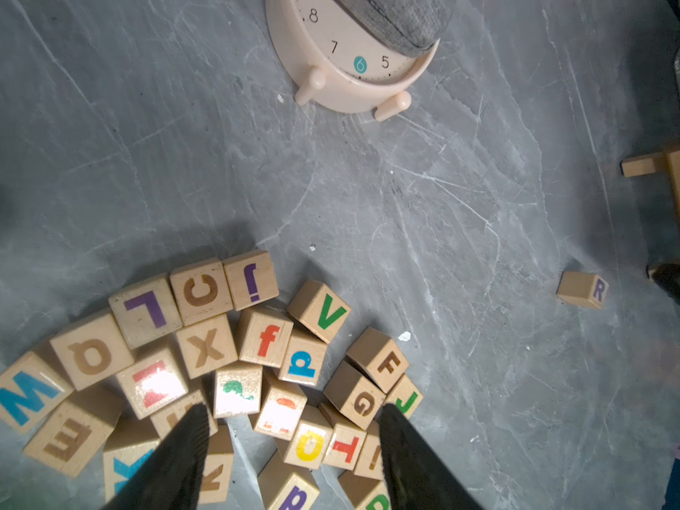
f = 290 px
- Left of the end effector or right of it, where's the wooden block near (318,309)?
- right
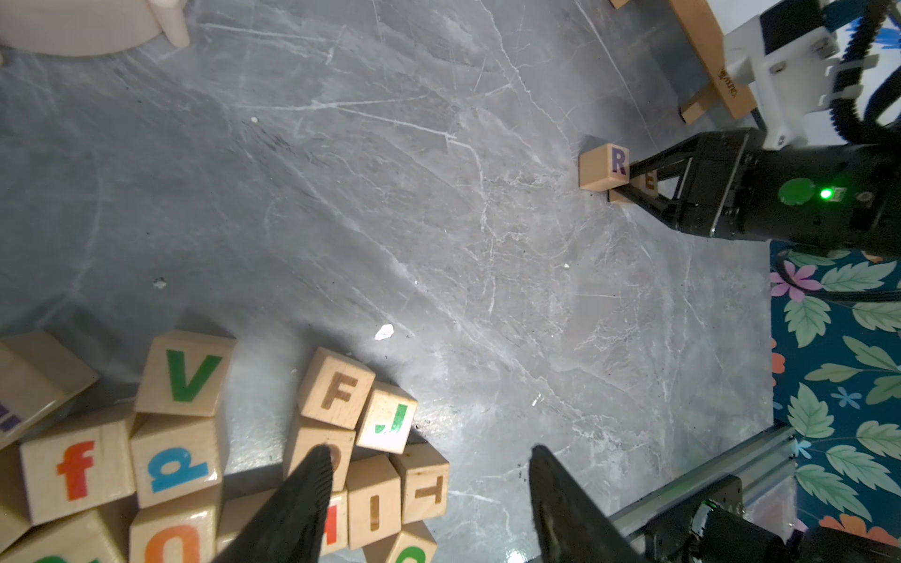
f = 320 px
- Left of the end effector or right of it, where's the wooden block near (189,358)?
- left
